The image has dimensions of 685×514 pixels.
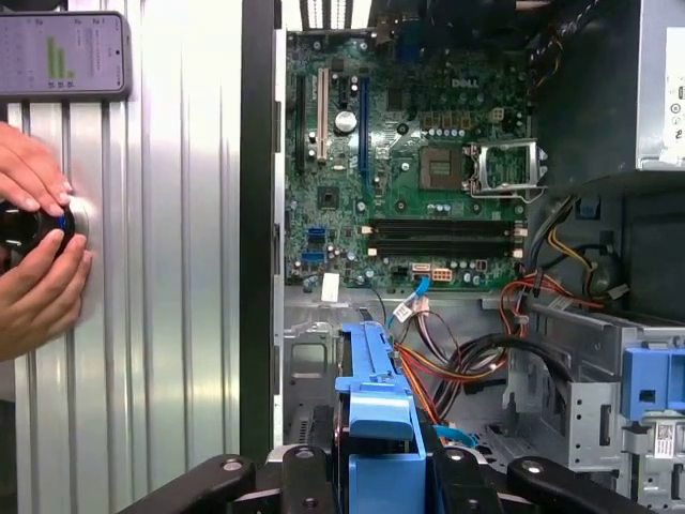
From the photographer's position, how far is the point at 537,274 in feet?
1.285

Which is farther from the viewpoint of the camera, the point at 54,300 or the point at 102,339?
the point at 102,339

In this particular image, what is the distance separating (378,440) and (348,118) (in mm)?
346

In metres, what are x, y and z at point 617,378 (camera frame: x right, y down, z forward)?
(0.187, 0.079, 0.286)

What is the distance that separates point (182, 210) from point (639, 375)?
0.409 meters

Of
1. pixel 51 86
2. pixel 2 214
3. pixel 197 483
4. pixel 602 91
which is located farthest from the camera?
pixel 51 86

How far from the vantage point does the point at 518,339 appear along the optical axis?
0.373m

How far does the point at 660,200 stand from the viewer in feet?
1.254

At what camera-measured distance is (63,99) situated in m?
0.418

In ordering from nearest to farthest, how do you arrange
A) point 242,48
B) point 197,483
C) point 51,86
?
point 197,483 → point 242,48 → point 51,86

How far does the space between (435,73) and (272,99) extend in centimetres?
22.5

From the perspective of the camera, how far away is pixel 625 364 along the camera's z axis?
0.279 m

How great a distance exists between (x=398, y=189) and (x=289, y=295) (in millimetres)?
152

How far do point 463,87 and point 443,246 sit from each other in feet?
0.522

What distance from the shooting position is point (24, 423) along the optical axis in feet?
1.399

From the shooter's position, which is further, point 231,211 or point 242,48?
point 231,211

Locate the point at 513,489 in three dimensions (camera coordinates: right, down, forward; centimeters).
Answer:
(4.3, 5.7, 10.5)

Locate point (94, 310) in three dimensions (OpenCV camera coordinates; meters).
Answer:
(-0.254, 0.049, 0.429)

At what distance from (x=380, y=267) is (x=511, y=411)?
0.208 metres

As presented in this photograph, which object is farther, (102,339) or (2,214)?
(102,339)

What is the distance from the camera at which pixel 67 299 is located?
404 millimetres

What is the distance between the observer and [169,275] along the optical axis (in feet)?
1.414

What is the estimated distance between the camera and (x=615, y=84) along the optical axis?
299 mm
